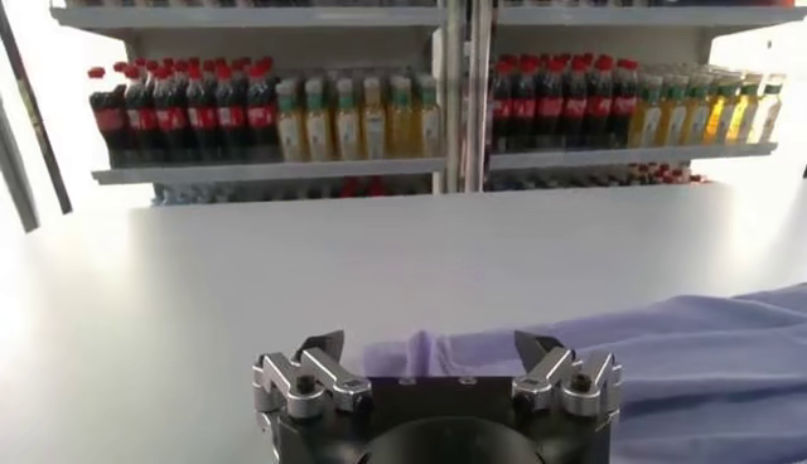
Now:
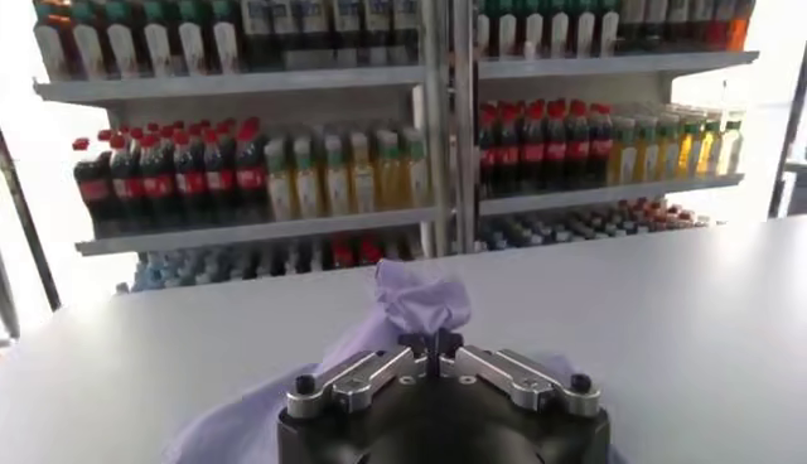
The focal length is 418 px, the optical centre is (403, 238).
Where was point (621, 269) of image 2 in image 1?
[617, 218]
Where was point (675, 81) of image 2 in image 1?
[715, 40]
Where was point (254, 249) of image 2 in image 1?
[265, 190]
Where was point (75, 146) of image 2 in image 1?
[90, 74]
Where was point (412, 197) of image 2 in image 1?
[423, 145]
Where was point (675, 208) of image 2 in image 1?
[698, 177]
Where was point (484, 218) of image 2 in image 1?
[496, 173]
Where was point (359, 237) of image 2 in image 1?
[369, 183]
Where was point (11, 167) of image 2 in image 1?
[30, 91]
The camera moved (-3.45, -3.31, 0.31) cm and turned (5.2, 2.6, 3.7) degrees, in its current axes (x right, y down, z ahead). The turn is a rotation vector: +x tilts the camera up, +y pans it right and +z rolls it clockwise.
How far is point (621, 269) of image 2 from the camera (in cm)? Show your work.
Match in image 1: (617, 218)
Lens distortion: small
Without the rotation = (617, 218) rotated by (-5.2, -2.6, -3.7) degrees = (593, 243)
Shift in x = 593 − 621 = -28 px
Pixels from centre = 593 − 403 = 190 px
Depth = (focal length × move right − pixels from centre × move ahead) / shift = (418 × (-3.45) − 190 × 0.31) / (-28) = (-1442.1 − 58.9) / (-28) = -1501 / (-28) = 53.6 cm
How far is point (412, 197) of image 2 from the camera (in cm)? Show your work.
Match in image 1: (423, 145)
Lens distortion: small
Without the rotation = (423, 145) rotated by (-5.2, -2.6, -3.7) degrees = (399, 184)
Shift in x = 399 − 412 = -13 px
Pixels from centre = 399 − 403 = -4 px
Depth = (focal length × move right − pixels from centre × move ahead) / shift = (418 × (-3.45) − (-4) × 0.31) / (-13) = (-1442.1 − (-1.24)) / (-13) = -1440.86 / (-13) = 110.8 cm
